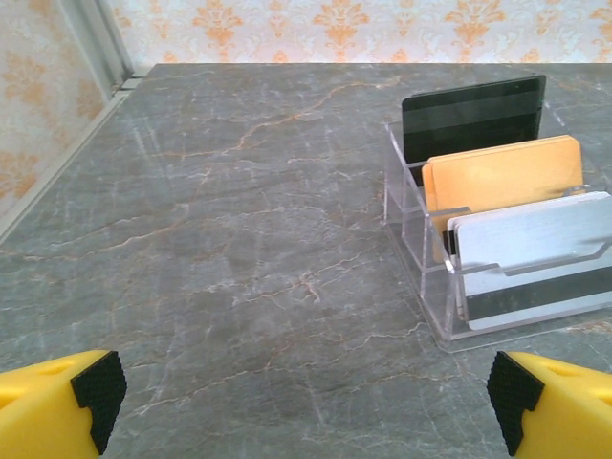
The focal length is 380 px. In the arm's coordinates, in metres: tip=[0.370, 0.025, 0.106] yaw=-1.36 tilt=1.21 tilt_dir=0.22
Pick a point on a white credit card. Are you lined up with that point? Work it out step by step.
White credit card: at (536, 262)
Where the gripper would land if lowered straight down: below the picture
Offset right in the picture: about 0.109 m
Offset up in the picture: about 0.073 m
Picture right, in the arm's axes = (cos(yaw), sin(yaw)) = (cos(-1.36), sin(-1.36)) = (0.209, -0.978)
Picture up, in the arm's axes = (-sin(yaw), cos(yaw)) = (0.978, 0.209)
Move = offset right * picture right + offset up * picture up = 0.109 * (0.209, -0.978) + 0.073 * (0.978, 0.209) = (0.094, -0.091) m
Target = tip + move = (0.370, 0.025) + (0.094, -0.091) = (0.464, -0.066) m
Distance to move = sqrt(0.094^2 + (-0.091)^2) = 0.131 m
Lined up (within 0.02 m)? 0.131 >= 0.02, so no
